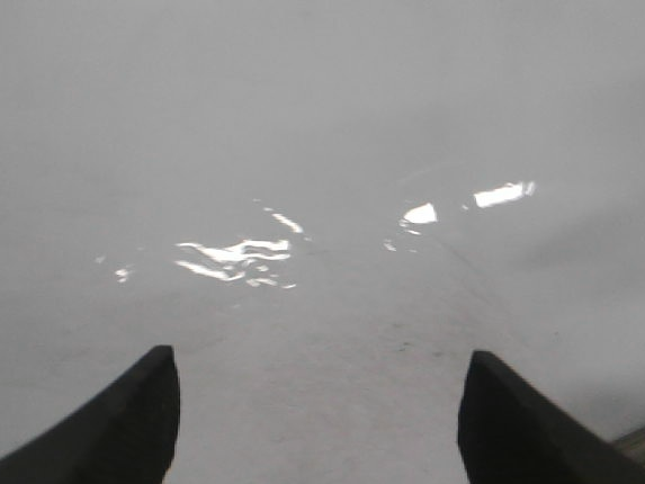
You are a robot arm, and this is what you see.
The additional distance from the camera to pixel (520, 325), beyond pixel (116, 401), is 7.7 inches.
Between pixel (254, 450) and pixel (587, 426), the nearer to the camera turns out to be pixel (254, 450).
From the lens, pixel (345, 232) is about 9.6 inches away.
